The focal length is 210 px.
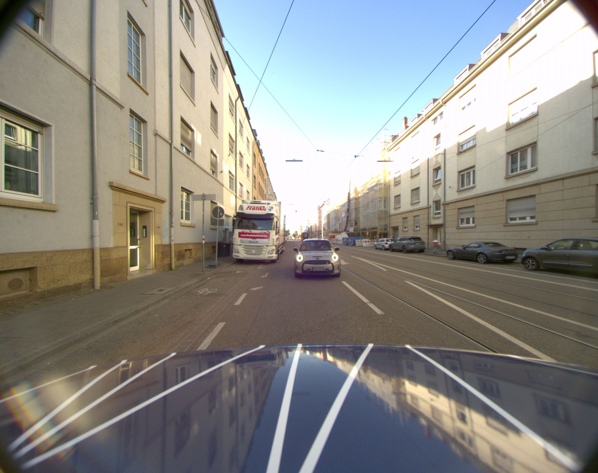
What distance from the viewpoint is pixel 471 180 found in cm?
1731

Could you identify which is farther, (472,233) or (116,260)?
(472,233)

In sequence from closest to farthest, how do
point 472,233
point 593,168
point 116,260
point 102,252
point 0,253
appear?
point 0,253, point 102,252, point 116,260, point 593,168, point 472,233

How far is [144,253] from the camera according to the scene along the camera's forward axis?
7.82m

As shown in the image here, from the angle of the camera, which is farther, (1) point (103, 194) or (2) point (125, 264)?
(2) point (125, 264)

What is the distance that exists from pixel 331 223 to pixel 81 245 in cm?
6328

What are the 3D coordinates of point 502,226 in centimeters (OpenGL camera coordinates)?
(1412, 89, -1469)

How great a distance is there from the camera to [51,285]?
4.58 metres

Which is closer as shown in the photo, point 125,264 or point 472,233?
point 125,264

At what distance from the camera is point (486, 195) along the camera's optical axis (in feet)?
51.6

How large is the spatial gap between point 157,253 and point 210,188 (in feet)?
21.8

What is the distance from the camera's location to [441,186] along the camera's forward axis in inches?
813

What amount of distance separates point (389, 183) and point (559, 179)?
2012 centimetres

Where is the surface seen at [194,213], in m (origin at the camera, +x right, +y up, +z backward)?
(-5.75, 1.36, -11.47)

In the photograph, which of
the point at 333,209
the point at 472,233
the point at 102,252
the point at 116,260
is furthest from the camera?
the point at 333,209

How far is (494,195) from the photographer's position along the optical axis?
15.2m

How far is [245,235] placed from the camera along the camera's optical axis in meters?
11.4

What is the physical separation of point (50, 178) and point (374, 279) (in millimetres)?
9325

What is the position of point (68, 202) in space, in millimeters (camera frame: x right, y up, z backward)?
(-5486, 859, -4983)

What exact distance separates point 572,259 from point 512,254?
3219mm

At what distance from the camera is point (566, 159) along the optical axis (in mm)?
11232

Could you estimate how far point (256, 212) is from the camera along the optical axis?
38.2ft

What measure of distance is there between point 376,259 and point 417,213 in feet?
44.1
